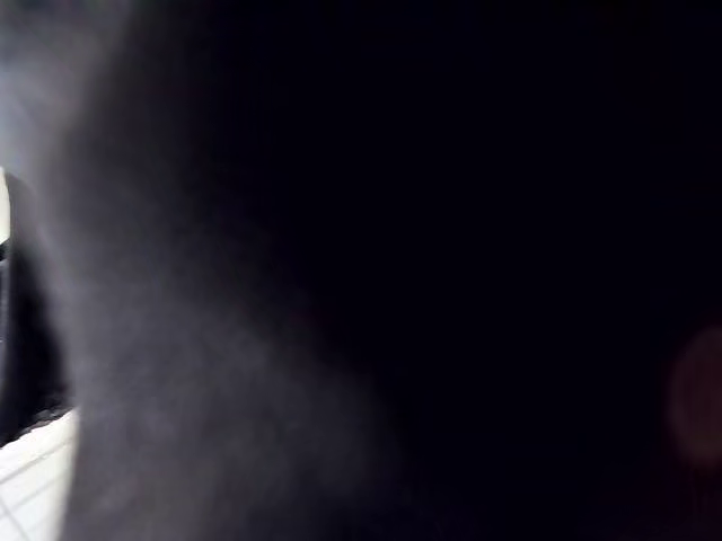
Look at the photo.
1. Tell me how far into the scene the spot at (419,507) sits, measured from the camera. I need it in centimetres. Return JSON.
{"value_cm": 5.0}
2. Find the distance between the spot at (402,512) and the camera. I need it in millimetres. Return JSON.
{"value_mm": 50}
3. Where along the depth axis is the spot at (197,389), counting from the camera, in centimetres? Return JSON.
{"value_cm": 6.1}
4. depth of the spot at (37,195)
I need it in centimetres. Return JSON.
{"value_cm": 6.8}
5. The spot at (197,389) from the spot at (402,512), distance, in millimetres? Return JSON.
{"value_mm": 39}
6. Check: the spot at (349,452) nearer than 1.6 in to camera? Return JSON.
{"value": false}
